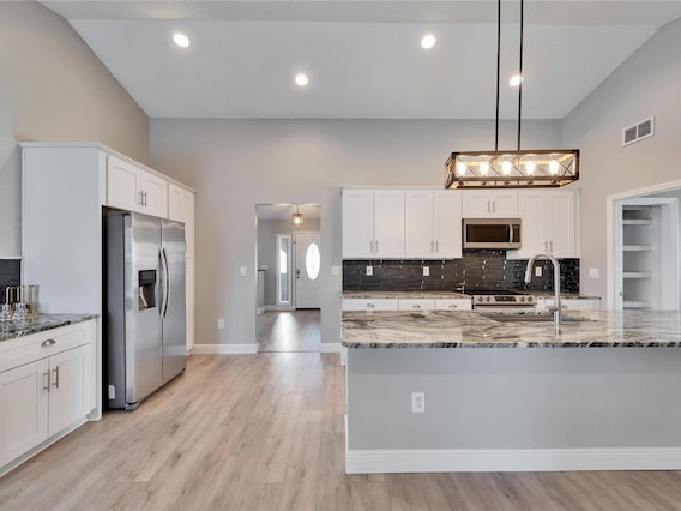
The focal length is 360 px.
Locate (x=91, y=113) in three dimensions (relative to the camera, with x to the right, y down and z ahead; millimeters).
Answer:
(-2668, -1525, 3900)

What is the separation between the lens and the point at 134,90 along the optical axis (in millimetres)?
4466

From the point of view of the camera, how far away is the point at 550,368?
2207mm

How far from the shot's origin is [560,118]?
493 cm

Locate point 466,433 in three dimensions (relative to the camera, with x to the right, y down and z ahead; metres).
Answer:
(0.79, 1.11, 2.22)

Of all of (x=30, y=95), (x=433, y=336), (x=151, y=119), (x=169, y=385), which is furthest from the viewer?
(x=151, y=119)

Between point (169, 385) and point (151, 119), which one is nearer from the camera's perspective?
point (169, 385)

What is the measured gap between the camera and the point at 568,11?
10.2 ft

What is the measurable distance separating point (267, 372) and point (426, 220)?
2.72m

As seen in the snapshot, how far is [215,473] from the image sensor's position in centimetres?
223

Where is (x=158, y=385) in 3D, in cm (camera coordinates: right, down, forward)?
(-178, 128, 356)

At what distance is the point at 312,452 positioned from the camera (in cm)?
245

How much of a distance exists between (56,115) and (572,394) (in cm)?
484

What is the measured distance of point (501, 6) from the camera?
305cm

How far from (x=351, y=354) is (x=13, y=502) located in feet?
6.66

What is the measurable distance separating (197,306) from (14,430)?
2757 mm

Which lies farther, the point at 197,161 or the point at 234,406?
the point at 197,161

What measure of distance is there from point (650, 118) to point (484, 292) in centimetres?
249

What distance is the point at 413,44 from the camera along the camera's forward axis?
3730 mm

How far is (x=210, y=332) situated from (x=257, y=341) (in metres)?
0.68

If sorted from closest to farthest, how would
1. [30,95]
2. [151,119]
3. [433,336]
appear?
[433,336]
[30,95]
[151,119]

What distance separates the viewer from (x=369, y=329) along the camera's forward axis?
2266mm

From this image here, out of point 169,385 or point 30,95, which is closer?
point 30,95
